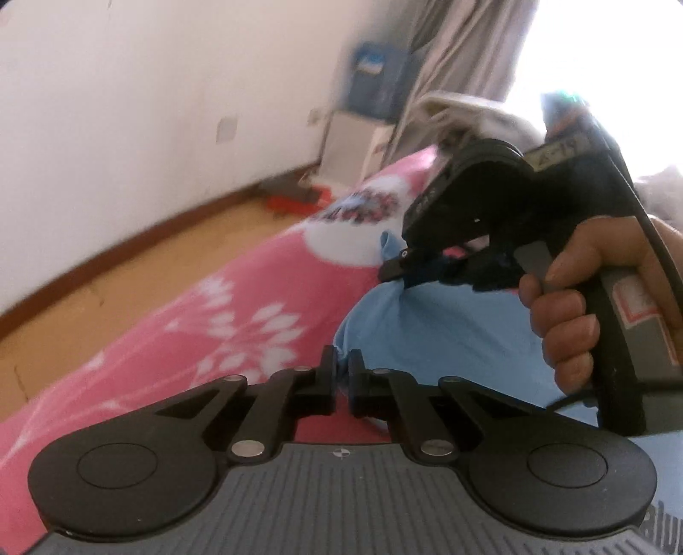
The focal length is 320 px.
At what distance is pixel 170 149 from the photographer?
774 millimetres

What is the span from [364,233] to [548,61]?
5.229ft

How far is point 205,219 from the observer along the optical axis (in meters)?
1.056

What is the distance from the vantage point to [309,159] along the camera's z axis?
4.664ft

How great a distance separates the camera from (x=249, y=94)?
0.899 meters

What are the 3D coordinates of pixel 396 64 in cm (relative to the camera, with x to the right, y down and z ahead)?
(22.3, -96.4, 116.6)

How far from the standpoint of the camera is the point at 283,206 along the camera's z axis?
3.920ft

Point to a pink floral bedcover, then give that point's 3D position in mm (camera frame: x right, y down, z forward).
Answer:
[205, 308], at (-95, 18, 201)

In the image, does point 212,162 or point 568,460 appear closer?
point 568,460

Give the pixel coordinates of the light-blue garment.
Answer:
(448, 325)

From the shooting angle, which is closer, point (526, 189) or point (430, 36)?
point (526, 189)

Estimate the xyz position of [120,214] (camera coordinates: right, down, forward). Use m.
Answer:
(-0.646, -0.191, 0.733)

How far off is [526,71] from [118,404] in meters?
1.788

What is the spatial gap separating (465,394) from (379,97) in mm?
1467

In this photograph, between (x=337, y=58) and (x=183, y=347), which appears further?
(x=337, y=58)

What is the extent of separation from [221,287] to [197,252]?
81.1 centimetres

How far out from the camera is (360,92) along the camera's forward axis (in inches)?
50.70

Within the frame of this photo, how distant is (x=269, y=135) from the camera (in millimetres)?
1106

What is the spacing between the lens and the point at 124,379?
5.61 inches
